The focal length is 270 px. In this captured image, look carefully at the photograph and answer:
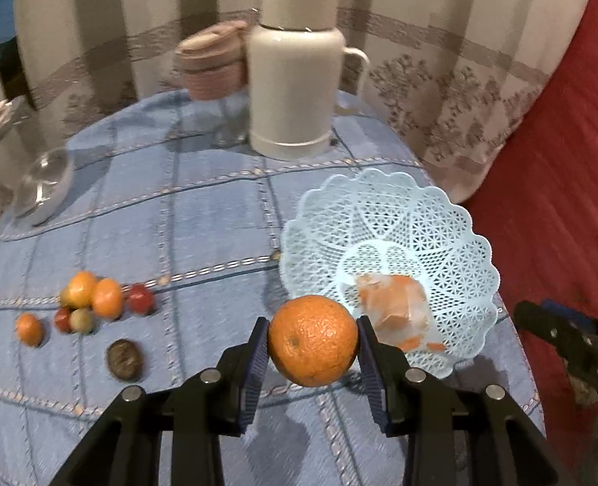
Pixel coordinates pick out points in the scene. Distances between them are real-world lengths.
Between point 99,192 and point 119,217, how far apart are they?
0.082m

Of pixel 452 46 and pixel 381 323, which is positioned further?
pixel 452 46

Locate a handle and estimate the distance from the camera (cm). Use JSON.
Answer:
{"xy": [364, 61], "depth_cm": 27.3}

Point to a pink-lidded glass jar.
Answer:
(216, 68)

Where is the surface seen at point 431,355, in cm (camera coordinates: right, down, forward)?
(10.9, 9.3, 19.4)

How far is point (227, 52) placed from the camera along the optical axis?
0.250m

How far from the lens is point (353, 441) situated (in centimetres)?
18.4

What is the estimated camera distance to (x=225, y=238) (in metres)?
0.288

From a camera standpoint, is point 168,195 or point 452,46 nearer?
point 168,195

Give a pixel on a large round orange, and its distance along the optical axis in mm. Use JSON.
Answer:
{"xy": [313, 339], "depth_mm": 99}

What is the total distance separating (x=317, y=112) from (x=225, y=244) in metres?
0.198

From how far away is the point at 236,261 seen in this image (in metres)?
0.275

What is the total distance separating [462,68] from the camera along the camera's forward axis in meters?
0.467

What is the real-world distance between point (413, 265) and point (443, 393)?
0.237 meters

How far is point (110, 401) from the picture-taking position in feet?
0.606

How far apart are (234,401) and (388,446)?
197mm

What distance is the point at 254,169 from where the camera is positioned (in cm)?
34.8

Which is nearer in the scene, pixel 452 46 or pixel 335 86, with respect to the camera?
pixel 335 86

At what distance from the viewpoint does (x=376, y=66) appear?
47.0 centimetres

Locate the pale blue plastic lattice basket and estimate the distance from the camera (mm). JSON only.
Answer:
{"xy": [462, 232], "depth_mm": 263}

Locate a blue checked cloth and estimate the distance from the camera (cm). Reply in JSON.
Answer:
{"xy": [209, 210], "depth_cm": 30.6}

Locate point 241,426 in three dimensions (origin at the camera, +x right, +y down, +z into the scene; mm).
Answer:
(-17, 51, 63)
